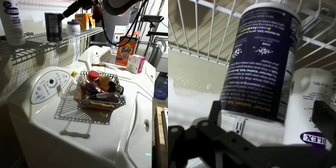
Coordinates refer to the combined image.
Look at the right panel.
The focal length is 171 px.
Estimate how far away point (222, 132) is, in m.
0.11
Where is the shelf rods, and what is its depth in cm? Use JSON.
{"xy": [216, 8], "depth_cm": 23.9}
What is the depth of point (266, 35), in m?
0.20
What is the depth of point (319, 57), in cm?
30.8
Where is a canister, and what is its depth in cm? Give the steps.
Pixel: (262, 60)
Edges: (231, 53), (294, 66)
Size in the image = √((294 - 231)² + (66 - 53)²) = 64 px
True size ≈ 7.7 cm
Depth = focal length · true size / size in the image = 171 · 7.7 / 64 = 20.6 cm
